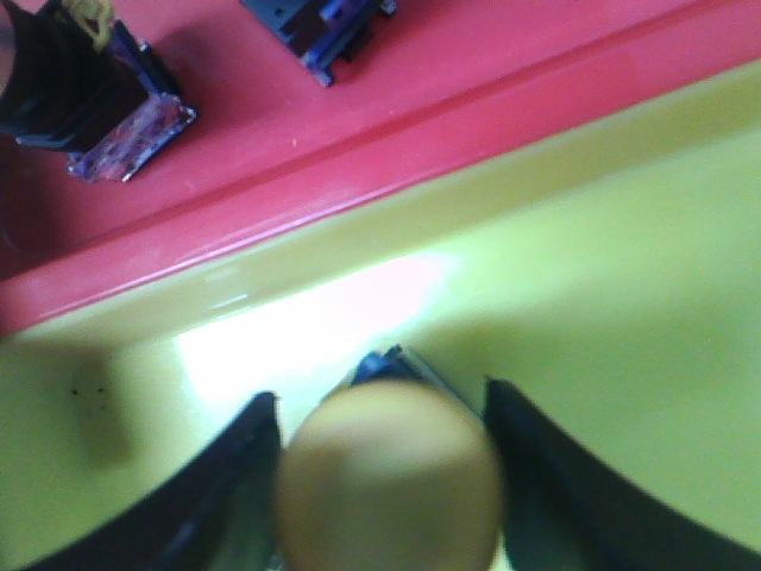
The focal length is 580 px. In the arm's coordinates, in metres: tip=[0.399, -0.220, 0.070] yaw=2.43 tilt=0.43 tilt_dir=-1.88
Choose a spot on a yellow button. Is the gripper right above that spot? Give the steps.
Yellow button: at (389, 482)
Going straight down, the gripper lands at: (391, 432)
Offset right in the image ≈ 0.004 m
Offset up in the image ≈ -0.002 m
Image right, in the arm's axes = (cos(yaw), sin(yaw)) = (cos(2.43), sin(2.43)) = (-0.757, 0.653)
Image up, in the arm's axes = (-sin(yaw), cos(yaw)) = (-0.653, -0.757)
Move = offset right × image right + offset up × image up = 0.004 × (-0.757, 0.653) + (-0.002) × (-0.653, -0.757) = (-0.002, 0.004) m
Target = tip + move = (0.399, -0.220) + (-0.002, 0.004) = (0.397, -0.216) m
Length of the move = √((-0.002)² + 0.004²) = 0.004 m
Lined up (within 0.02 m)? 0.004 < 0.02, so yes
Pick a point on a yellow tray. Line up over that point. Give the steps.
Yellow tray: at (618, 309)
Going straight down, the gripper lands at: (391, 432)
Offset right in the image ≈ 0.053 m
Offset up in the image ≈ 0.021 m
Image right, in the arm's axes = (cos(yaw), sin(yaw)) = (cos(2.43), sin(2.43)) = (-0.757, 0.653)
Image up, in the arm's axes = (-sin(yaw), cos(yaw)) = (-0.653, -0.757)
Move = offset right × image right + offset up × image up = 0.053 × (-0.757, 0.653) + 0.021 × (-0.653, -0.757) = (-0.054, 0.019) m
Target = tip + move = (0.399, -0.220) + (-0.054, 0.019) = (0.345, -0.201) m
Length of the move = √((-0.054)² + 0.019²) = 0.057 m
Lined up already (within 0.02 m)? 0.057 ≥ 0.02, so no
